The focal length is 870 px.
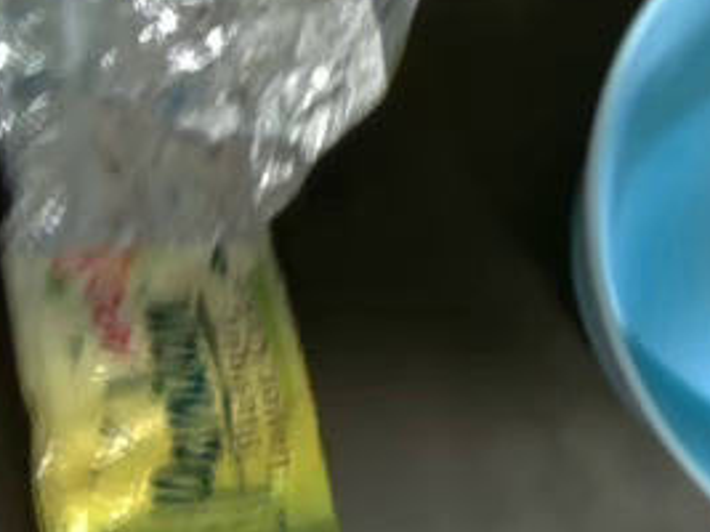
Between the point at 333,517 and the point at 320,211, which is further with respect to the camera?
the point at 320,211

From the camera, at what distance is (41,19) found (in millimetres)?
163

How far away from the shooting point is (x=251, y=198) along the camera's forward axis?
0.168 metres

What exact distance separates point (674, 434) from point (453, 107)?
8.6 cm

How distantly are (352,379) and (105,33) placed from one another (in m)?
0.084

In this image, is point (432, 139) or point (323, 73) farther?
point (432, 139)

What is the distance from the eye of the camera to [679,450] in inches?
5.17

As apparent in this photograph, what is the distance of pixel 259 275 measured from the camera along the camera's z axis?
17.1cm

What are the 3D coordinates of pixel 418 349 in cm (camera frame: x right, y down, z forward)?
(1.3, 1.8, 18.2)

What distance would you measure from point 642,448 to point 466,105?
0.081 m

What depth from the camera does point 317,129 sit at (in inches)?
6.42

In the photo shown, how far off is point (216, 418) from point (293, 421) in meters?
0.015

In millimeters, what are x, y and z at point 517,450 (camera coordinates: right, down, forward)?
(33, 39, 180)

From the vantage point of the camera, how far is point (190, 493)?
16.2 cm

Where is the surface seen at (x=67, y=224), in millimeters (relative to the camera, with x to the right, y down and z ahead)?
(-55, -8, 163)

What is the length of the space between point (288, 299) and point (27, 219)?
0.054m

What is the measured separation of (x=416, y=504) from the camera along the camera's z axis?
0.178m

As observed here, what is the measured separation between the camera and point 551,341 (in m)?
0.183

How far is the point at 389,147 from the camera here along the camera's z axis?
0.186 metres

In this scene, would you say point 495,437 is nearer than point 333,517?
No

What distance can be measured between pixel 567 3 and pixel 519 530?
0.370ft
